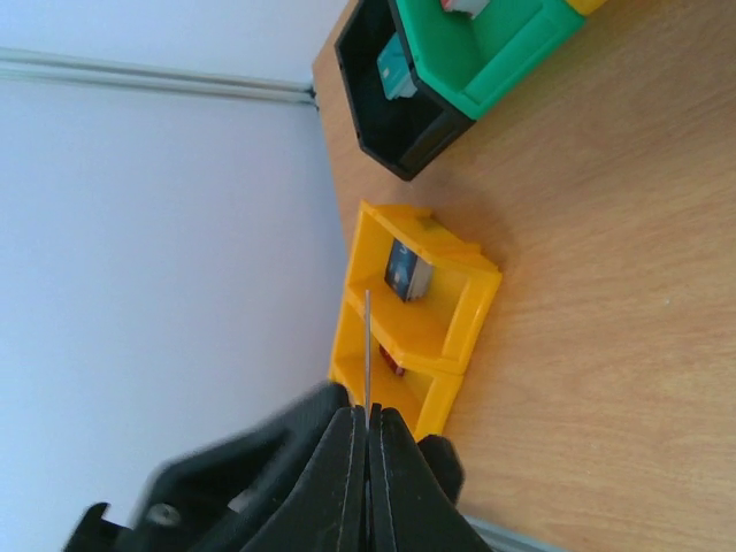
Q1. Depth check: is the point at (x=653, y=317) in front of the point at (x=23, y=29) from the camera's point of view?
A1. yes

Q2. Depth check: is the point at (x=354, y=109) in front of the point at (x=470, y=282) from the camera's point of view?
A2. no

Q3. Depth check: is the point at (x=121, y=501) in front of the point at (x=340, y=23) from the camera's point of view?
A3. yes

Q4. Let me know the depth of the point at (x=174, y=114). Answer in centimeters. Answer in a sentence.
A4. That's 72.1 cm.

